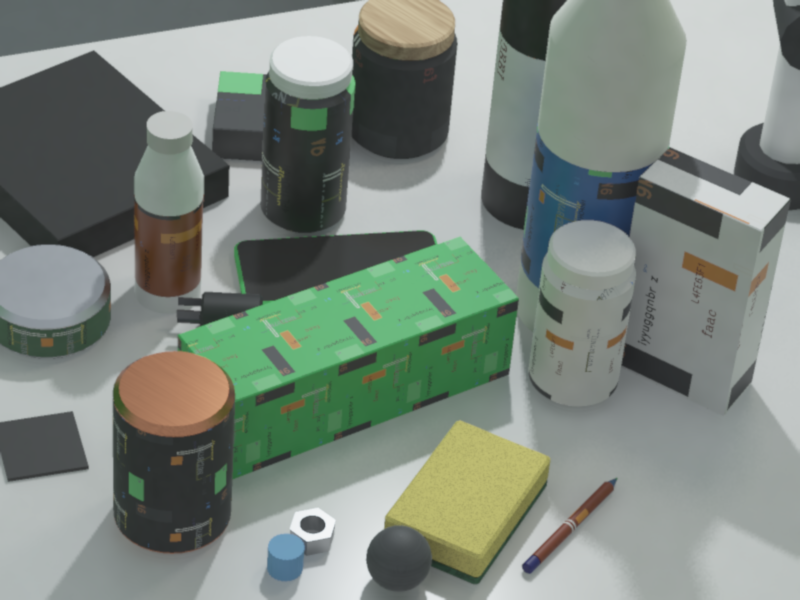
Compute the depth of the sponge seen at (471,498) in camera coordinates. In meters, please. Return JSON.
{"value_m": 1.64}
Next, the distance between the cap seen at (285,557) and the jar seen at (307,134). In meters, please. Return JSON.
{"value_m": 0.34}
Range to the can seen at (173,451)? In meters, please. Return JSON.
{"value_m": 1.56}
Does the jar seen at (307,134) lie beyond 0.85 metres of the camera? Return JSON.
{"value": true}
Distance of the cap seen at (285,557) from camera < 4 metres? Return JSON.
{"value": true}
Check whether the distance from the camera to the surface at (12,319) exceeds 0.96 metres. Return JSON.
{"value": true}
Depth reading at the surface at (520,59)? In meters, please. Return JSON.
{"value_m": 1.80}
Report the depth value at the surface at (66,71). In meters, please. Return JSON.
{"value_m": 1.94}
